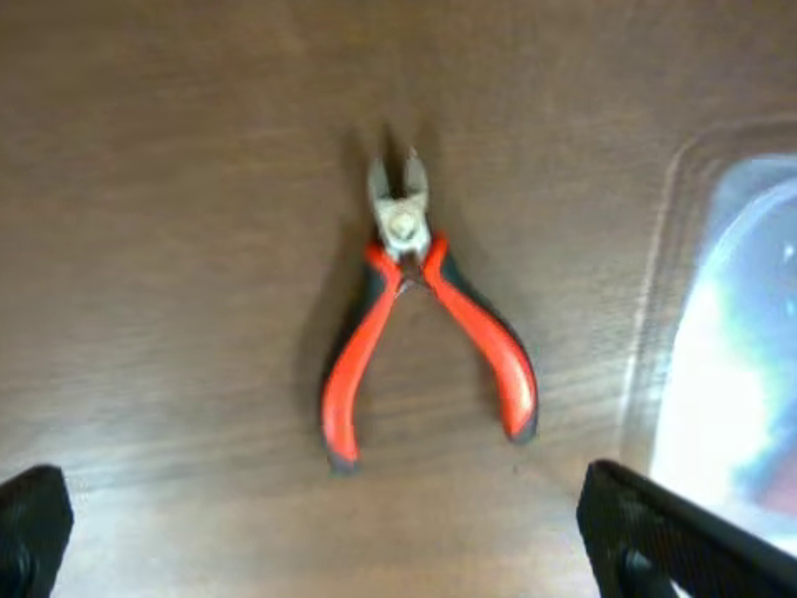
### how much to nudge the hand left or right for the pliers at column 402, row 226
It's 0.022 meters to the right.

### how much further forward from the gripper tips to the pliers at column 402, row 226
0.082 meters.

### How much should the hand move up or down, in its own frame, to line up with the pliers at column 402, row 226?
Move the gripper 0.022 meters up.

